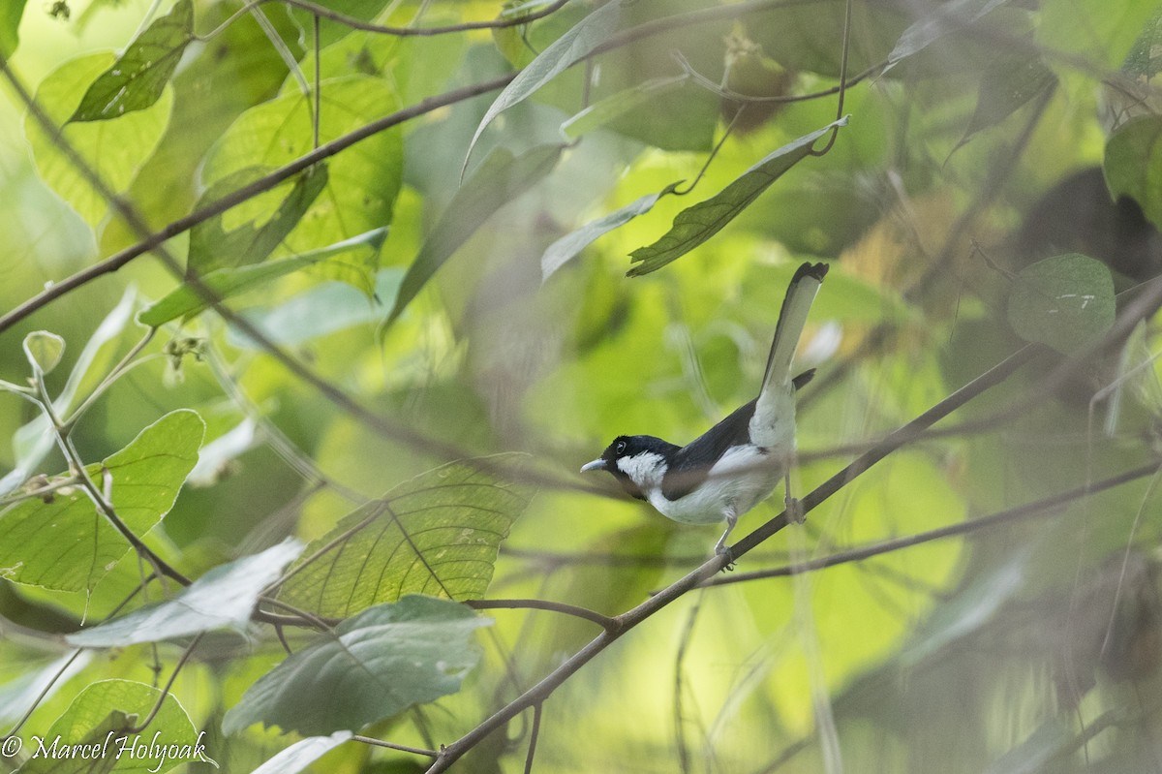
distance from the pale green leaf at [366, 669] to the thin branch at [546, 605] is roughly 6 cm
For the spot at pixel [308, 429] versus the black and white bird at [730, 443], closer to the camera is the black and white bird at [730, 443].
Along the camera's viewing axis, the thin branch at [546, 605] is 40 cm out.
